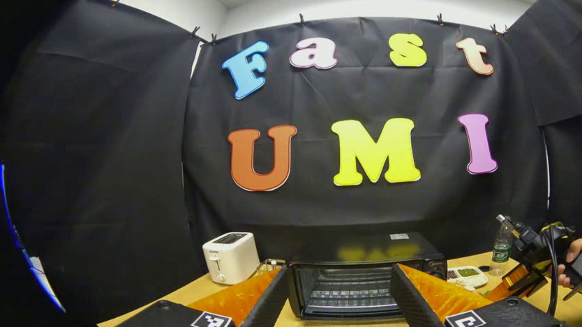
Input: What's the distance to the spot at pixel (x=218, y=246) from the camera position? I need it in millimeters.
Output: 587 mm
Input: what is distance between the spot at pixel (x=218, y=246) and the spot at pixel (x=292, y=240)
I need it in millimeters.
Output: 309 mm
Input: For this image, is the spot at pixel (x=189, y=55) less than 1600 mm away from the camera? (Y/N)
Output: Y
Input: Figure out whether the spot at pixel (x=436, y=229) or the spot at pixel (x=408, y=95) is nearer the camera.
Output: the spot at pixel (x=436, y=229)
